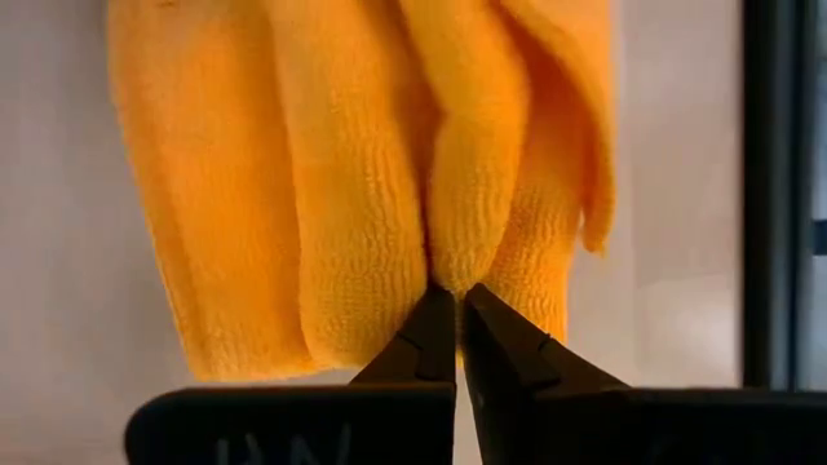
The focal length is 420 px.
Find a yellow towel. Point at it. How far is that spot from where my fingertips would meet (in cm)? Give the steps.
Where the fingertips would meet: pixel (455, 310), depth: about 11.0 cm
Yellow towel: pixel (368, 136), depth: about 9.7 cm
Forward = object depth - fingertip depth = 9.7 - 11.0 = -1.3 cm
Right of the fingertips: about -2.1 cm
Down from the fingertips: about -4.2 cm
Distance = sqrt(forward^2 + right^2 + down^2) = sqrt((-1.3)^2 + (-2.1)^2 + (-4.2)^2) = 4.9 cm
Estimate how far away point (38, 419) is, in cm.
9.9
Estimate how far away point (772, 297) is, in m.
0.151
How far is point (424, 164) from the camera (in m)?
0.103
